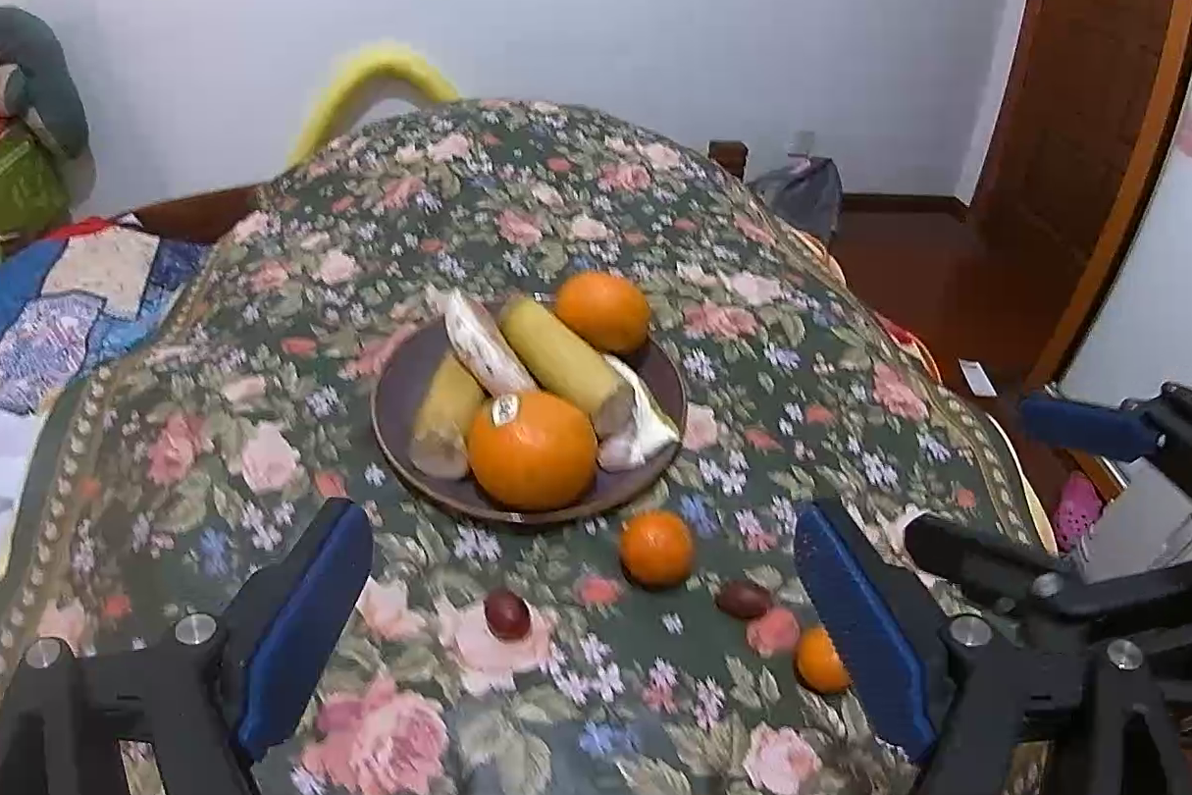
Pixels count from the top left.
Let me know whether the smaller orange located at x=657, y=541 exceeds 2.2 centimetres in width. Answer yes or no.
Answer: yes
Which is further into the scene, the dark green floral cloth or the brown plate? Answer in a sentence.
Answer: Of the dark green floral cloth and the brown plate, the one with the larger depth is the brown plate.
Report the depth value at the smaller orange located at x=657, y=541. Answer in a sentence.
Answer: The estimated depth of the smaller orange located at x=657, y=541 from the camera is 27.5 centimetres.
